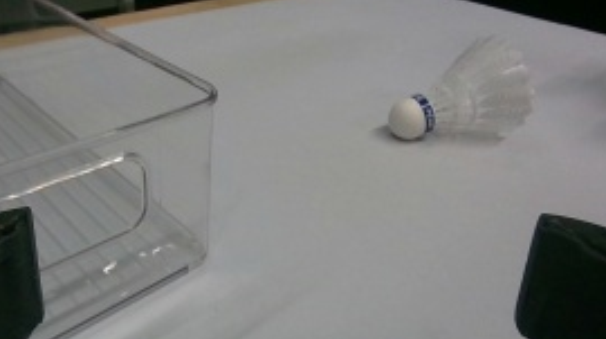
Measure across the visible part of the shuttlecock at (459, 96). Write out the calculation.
Physical size ≈ 5.0 cm
Endpoints: (443, 75), (488, 134)
Size in the image = sqrt((488 - 443)^2 + (134 - 75)^2) = 74 px
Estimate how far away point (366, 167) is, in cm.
29.0
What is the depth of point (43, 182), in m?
0.141
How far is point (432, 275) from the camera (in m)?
0.219
